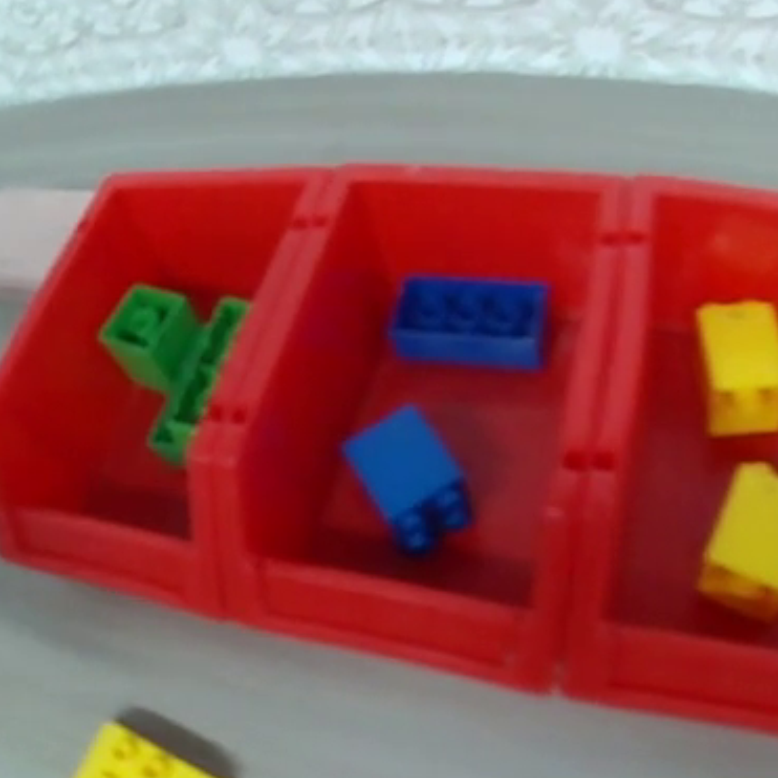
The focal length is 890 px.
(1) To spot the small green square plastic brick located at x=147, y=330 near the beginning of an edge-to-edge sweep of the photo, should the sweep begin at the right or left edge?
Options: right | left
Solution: left
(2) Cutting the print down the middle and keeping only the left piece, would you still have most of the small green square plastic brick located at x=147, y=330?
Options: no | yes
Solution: yes
